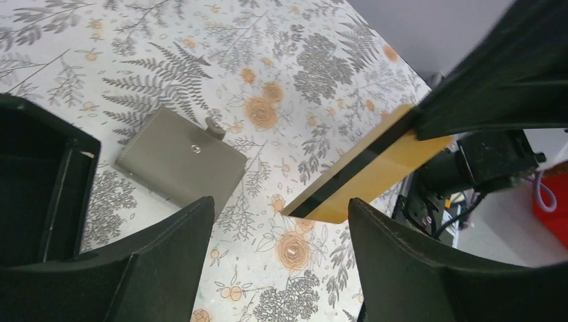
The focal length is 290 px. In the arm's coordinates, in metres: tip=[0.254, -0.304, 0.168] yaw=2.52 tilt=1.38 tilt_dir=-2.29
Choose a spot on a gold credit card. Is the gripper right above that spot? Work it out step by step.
Gold credit card: at (375, 171)
Going straight down, the gripper lands at: (203, 250)
Error right in the picture ≈ 0.039 m
Error up in the picture ≈ 0.013 m
Picture right, in the arm's axes = (cos(yaw), sin(yaw)) = (cos(2.52), sin(2.52)) = (-0.813, 0.582)
Picture up, in the arm's axes = (-sin(yaw), cos(yaw)) = (-0.582, -0.813)
Move = error right × picture right + error up × picture up = 0.039 × (-0.813, 0.582) + 0.013 × (-0.582, -0.813) = (-0.039, 0.012) m
Target = tip + move = (0.254, -0.304) + (-0.039, 0.012) = (0.215, -0.292) m
Length of the move = √((-0.039)² + 0.012²) = 0.041 m
Lined up (within 0.02 m)? 0.041 ≥ 0.02, so no
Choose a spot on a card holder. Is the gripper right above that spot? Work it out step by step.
Card holder: at (181, 157)
Going straight down, the gripper lands at: (203, 250)
Error right in the picture ≈ -0.038 m
Error up in the picture ≈ 0.080 m
Picture right, in the arm's axes = (cos(yaw), sin(yaw)) = (cos(2.52), sin(2.52)) = (-0.813, 0.582)
Picture up, in the arm's axes = (-sin(yaw), cos(yaw)) = (-0.582, -0.813)
Move = error right × picture right + error up × picture up = -0.038 × (-0.813, 0.582) + 0.080 × (-0.582, -0.813) = (-0.016, -0.087) m
Target = tip + move = (0.254, -0.304) + (-0.016, -0.087) = (0.238, -0.391) m
Length of the move = √((-0.016)² + (-0.087)²) = 0.088 m
Lined up (within 0.02 m)? 0.088 ≥ 0.02, so no
